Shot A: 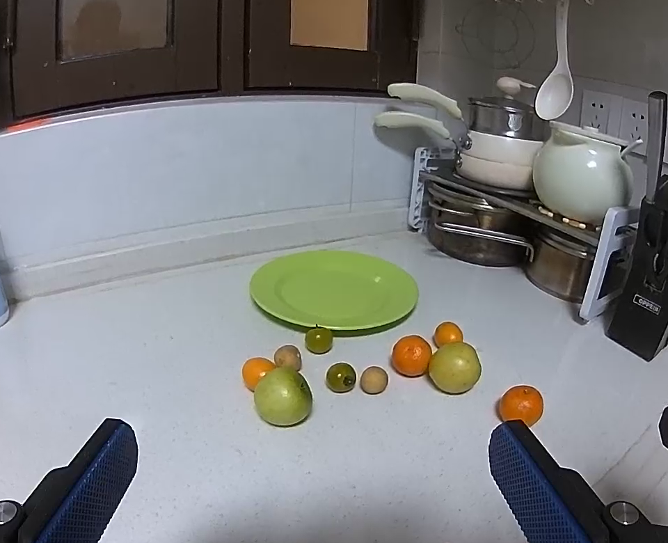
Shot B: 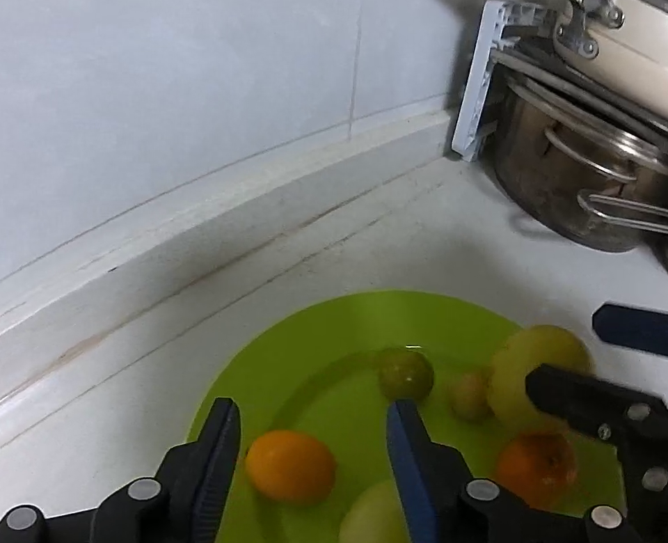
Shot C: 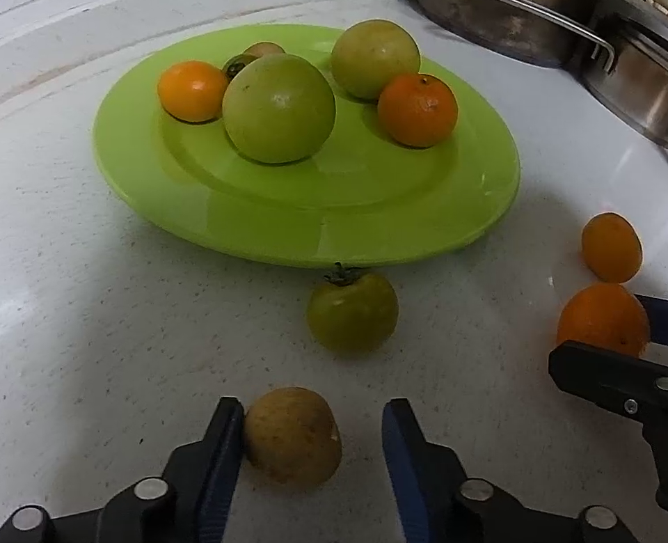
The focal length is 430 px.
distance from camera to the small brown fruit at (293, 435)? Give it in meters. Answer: 0.103
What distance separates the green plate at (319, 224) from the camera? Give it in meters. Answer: 0.164
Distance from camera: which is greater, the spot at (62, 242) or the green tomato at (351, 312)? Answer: spot at (62, 242)
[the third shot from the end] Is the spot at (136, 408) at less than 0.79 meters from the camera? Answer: yep
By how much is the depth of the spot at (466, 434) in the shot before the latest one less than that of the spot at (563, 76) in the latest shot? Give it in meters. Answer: 0.177
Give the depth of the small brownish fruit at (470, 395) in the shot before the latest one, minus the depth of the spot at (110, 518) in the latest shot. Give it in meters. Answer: 0.133
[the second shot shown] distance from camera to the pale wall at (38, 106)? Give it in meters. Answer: 0.149
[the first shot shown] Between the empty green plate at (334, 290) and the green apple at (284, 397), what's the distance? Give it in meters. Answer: 0.260
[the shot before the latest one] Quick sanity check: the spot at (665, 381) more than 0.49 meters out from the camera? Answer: nope
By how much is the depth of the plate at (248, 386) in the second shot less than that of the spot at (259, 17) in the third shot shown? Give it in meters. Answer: 0.132
